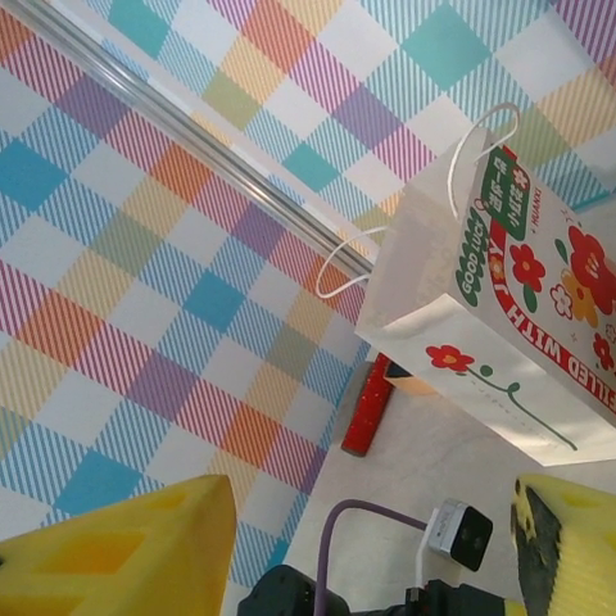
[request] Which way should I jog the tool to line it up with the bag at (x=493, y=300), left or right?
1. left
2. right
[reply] 2
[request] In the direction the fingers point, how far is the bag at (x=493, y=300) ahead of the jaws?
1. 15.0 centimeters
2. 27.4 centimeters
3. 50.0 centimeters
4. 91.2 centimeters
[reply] 2
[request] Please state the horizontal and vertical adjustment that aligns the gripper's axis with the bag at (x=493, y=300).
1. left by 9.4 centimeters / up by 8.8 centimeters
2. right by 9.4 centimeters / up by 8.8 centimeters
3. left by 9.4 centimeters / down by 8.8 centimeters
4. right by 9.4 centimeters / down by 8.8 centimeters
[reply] 4
